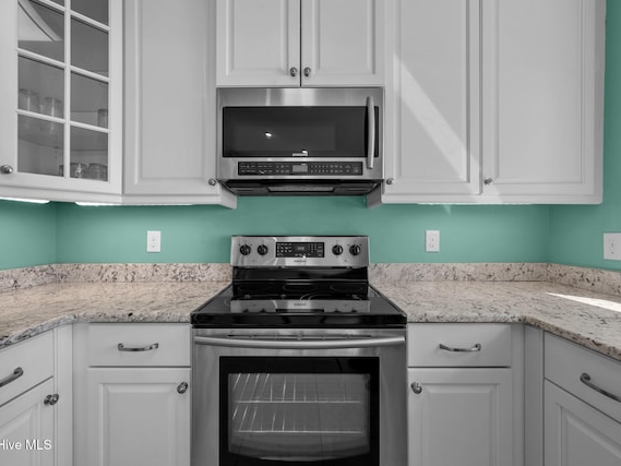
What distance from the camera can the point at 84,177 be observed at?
1517 mm

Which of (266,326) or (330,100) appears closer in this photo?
(266,326)

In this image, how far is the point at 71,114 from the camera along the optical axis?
1.46 meters

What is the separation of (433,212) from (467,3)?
979 millimetres

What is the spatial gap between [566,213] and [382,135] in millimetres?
1087

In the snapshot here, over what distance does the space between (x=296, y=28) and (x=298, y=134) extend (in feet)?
1.54

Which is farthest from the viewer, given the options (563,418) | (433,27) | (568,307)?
(433,27)

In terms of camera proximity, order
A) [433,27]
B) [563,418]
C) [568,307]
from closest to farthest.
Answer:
[563,418] → [568,307] → [433,27]

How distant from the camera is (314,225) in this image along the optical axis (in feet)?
6.49

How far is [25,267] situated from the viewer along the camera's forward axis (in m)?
1.71

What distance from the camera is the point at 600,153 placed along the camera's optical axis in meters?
1.64

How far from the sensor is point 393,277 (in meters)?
1.96

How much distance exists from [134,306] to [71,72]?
1.00m

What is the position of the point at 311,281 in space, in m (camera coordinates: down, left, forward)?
(0.25, 0.00, 1.87)

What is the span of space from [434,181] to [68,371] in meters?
1.63

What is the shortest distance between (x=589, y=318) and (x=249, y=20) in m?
1.73

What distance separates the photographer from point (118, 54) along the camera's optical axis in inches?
62.6

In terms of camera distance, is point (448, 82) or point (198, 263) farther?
point (198, 263)

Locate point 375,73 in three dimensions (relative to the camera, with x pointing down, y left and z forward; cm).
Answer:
(-70, -29, 159)

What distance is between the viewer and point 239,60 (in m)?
1.58

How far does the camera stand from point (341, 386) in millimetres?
1264

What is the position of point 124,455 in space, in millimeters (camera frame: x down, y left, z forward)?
(789, 658, 1256)

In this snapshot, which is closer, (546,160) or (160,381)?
(160,381)
